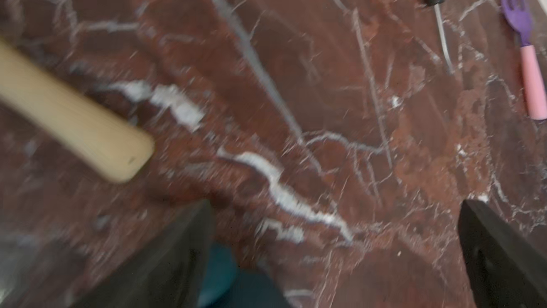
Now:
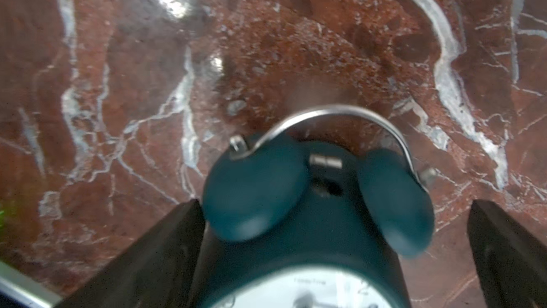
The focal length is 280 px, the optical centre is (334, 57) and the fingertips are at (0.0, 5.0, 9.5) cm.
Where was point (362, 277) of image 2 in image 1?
out of view
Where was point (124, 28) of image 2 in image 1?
out of view
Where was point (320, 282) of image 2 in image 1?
out of view
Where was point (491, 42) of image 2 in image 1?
[295, 156]
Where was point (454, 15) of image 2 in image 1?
[266, 154]
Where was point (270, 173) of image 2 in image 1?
out of view
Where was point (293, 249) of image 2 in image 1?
out of view
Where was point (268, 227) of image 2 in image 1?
out of view
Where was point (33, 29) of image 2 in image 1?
out of view
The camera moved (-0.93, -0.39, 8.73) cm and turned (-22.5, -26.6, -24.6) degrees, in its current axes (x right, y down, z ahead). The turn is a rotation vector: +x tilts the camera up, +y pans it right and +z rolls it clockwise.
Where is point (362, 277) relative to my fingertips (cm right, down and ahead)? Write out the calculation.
Match in image 1: out of view, so can't triangulate
Depth ~ 7.8 cm
Right of the camera ~ 0.8 cm
Down from the camera ~ 5.7 cm
From the fingertips = (right, down, depth) - fingertips = (0.8, 5.7, 7.8) - (0.0, 5.0, 9.5) = (0.8, 0.7, -1.7) cm
Is that point where the fingertips would close? yes
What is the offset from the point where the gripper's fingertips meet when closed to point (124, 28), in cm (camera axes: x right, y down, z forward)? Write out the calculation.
Match in image 1: out of view, so can't triangulate
Depth ~ 10.6 cm
Right of the camera = (x - centre x) * depth / focal length = (124 - 334) * 10.6 / 280 = -8.0 cm
Down from the camera = (y - centre y) * depth / focal length = (28 - 57) * 10.6 / 280 = -1.1 cm
From the fingertips = (right, down, depth) - fingertips = (-8.0, -1.1, 10.6) - (0.0, 5.0, 9.5) = (-8.0, -6.1, 1.1) cm
Is that point where the fingertips would close? no
